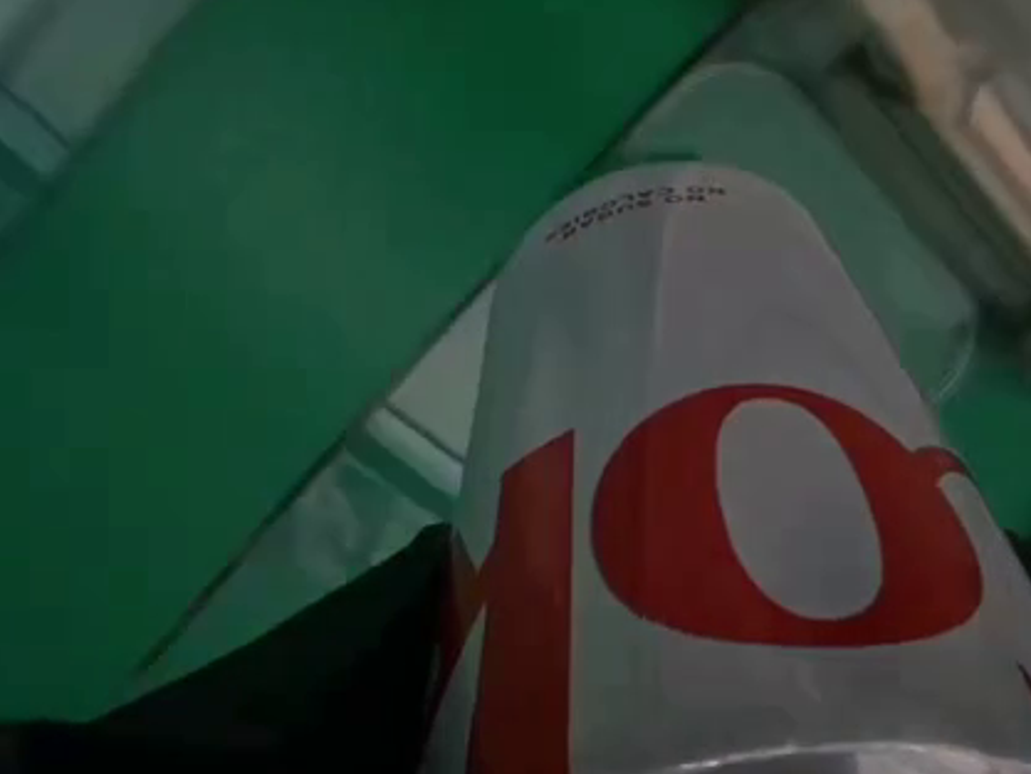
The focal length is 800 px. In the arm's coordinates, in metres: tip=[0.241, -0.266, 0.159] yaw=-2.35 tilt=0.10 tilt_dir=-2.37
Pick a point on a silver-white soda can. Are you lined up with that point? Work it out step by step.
Silver-white soda can: pixel (757, 676)
Going straight down, the gripper lands at: (610, 299)
Error right in the image ~ -0.005 m, ignoring height (the point only appears right of the landing spot because of the viewpoint)
Error up in the image ~ 0.015 m, ignoring height (the point only appears below the landing spot because of the viewpoint)
Image right, in the arm's axes = (cos(yaw), sin(yaw)) = (cos(-2.35), sin(-2.35)) = (-0.703, -0.711)
Image up, in the arm's axes = (-sin(yaw), cos(yaw)) = (0.711, -0.703)
Move = error right * image right + error up * image up = -0.005 * (-0.703, -0.711) + 0.015 * (0.711, -0.703) = (0.014, -0.007) m
Goal = tip + move = (0.241, -0.266) + (0.014, -0.007) = (0.255, -0.273) m
Length of the move = sqrt(0.014**2 + (-0.007)**2) = 0.016 m
Lined up (within 0.02 m)? 0.016 < 0.02, so yes
